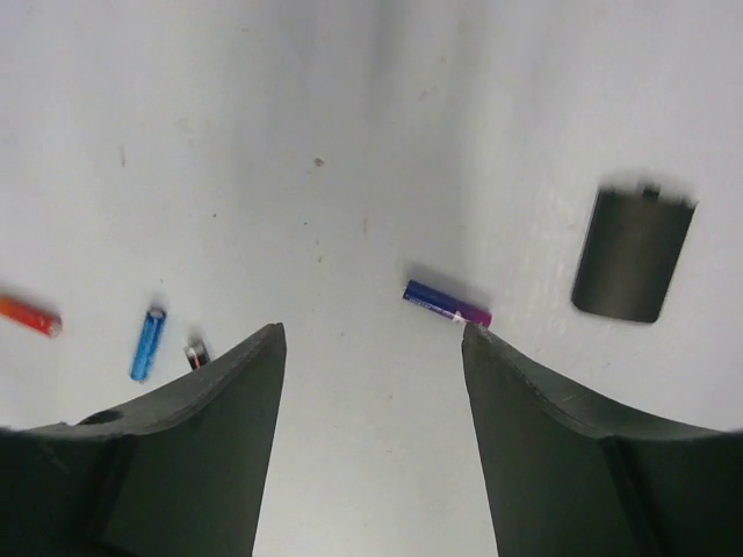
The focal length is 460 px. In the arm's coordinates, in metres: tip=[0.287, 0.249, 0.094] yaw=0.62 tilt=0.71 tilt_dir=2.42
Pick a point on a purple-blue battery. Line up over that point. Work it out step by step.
Purple-blue battery: at (422, 295)
Going straight down, the gripper lands at: (404, 285)
Gap right in the picture ≈ 0.009 m
Gap up in the picture ≈ -0.004 m
Picture right, in the arm's axes = (cos(yaw), sin(yaw)) = (cos(0.62), sin(0.62)) = (0.814, 0.581)
Picture up, in the arm's axes = (-sin(yaw), cos(yaw)) = (-0.581, 0.814)
Move = gap right * picture right + gap up * picture up = 0.009 * (0.814, 0.581) + (-0.004) * (-0.581, 0.814) = (0.010, 0.002) m
New position = tip + move = (0.287, 0.249) + (0.010, 0.002) = (0.297, 0.251) m
Distance to move = sqrt(0.010^2 + 0.002^2) = 0.010 m
Lined up to begin with (within 0.02 m)? 0.010 < 0.02, so yes
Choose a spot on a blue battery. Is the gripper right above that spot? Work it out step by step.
Blue battery: at (151, 335)
Going straight down, the gripper lands at: (404, 285)
Gap right in the picture ≈ -0.140 m
Gap up in the picture ≈ -0.033 m
Picture right, in the arm's axes = (cos(yaw), sin(yaw)) = (cos(0.62), sin(0.62)) = (0.814, 0.581)
Picture up, in the arm's axes = (-sin(yaw), cos(yaw)) = (-0.581, 0.814)
Move = gap right * picture right + gap up * picture up = -0.140 * (0.814, 0.581) + (-0.033) * (-0.581, 0.814) = (-0.095, -0.108) m
New position = tip + move = (0.287, 0.249) + (-0.095, -0.108) = (0.192, 0.141) m
Distance to move = sqrt((-0.095)^2 + (-0.108)^2) = 0.144 m
Lined up (within 0.02 m)? 0.144 >= 0.02, so no
